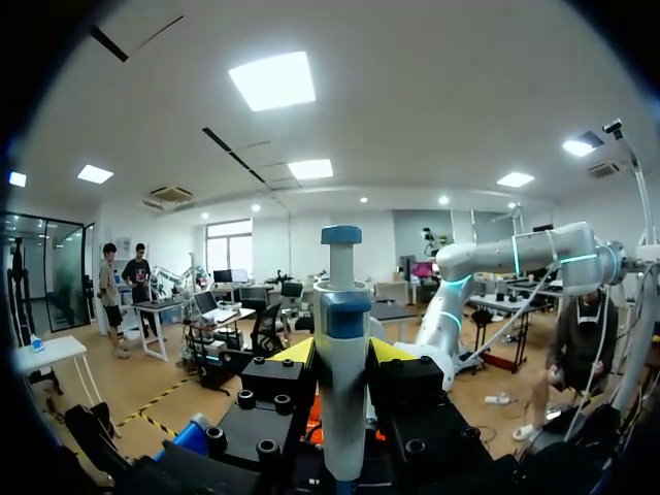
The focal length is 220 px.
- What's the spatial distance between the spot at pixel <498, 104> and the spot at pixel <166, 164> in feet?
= 12.8
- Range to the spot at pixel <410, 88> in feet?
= 4.5
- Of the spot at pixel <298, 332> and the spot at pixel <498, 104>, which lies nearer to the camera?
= spot at pixel <498, 104>
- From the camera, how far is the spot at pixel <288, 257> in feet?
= 17.1
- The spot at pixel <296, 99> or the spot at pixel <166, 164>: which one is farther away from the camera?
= spot at pixel <166, 164>
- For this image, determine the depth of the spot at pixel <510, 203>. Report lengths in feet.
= 14.3
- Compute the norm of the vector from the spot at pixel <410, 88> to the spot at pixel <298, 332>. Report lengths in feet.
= 12.5
